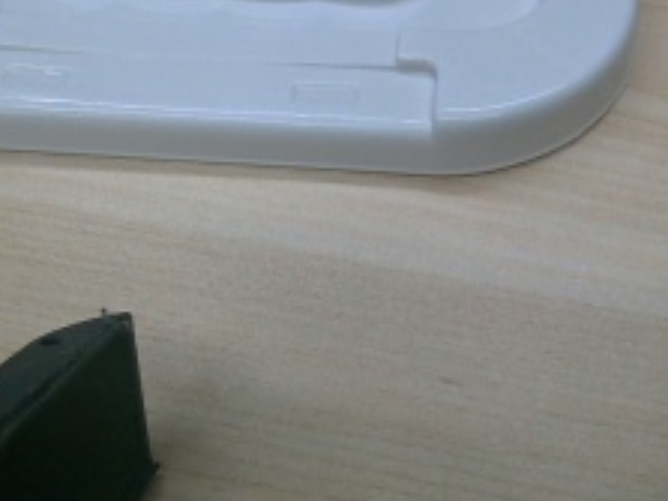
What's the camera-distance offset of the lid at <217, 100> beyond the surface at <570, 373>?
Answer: 2.1cm
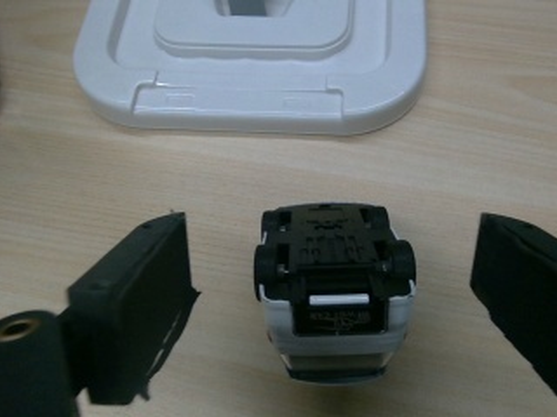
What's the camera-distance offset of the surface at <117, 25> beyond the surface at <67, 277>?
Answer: 4.0cm
